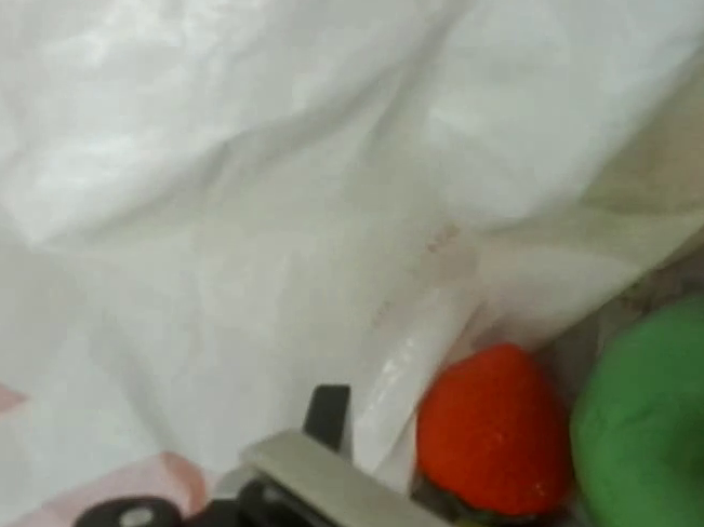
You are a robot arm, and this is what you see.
What's the distance from my viewpoint to pixel x=254, y=525? I need it in mm. Around 106 millimeters.
What's the distance from my viewpoint to pixel x=698, y=433? I need it in mm. Around 168 millimeters.
What's the distance from my viewpoint to pixel x=457, y=337? I need it in mm. Around 214 millimeters.
What's the distance from my viewpoint to pixel x=584, y=336? I need it in mm. Around 219 millimeters.
What's the distance from my viewpoint to pixel x=560, y=509? I need it in mm. Around 199 millimeters.
